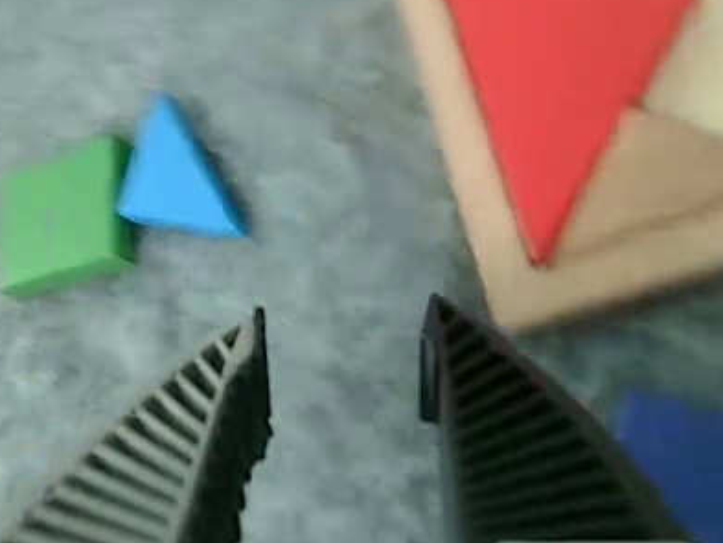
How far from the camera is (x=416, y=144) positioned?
0.574 ft

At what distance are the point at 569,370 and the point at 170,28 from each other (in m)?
0.13

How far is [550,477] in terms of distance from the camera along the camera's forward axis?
0.09 metres

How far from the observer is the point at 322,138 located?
0.592 ft

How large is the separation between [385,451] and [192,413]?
6.7 cm

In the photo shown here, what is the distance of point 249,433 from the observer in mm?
115

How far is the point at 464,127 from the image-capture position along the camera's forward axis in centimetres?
16.4

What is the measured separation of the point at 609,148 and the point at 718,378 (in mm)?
45

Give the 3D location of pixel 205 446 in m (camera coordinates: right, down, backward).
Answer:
(-0.018, 0.020, -0.096)

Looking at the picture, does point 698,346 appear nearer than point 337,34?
Yes

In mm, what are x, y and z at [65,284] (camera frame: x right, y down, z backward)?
(-66, 3, -186)

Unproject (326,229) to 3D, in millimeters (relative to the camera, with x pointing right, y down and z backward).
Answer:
(-7, -9, -175)

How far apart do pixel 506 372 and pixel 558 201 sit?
0.06 metres

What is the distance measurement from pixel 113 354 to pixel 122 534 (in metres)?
0.10

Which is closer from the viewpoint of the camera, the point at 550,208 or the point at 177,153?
the point at 550,208

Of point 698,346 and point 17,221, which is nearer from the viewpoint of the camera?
point 698,346

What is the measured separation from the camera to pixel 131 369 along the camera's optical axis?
17.8 centimetres

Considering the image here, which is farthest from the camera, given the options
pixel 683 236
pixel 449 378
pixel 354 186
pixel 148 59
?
pixel 148 59

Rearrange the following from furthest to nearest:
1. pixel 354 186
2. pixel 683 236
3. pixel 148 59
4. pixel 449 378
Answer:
pixel 148 59
pixel 354 186
pixel 683 236
pixel 449 378

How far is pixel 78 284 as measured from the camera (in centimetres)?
18.6

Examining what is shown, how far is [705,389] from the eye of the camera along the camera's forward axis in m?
0.15

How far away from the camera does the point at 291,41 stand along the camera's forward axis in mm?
192
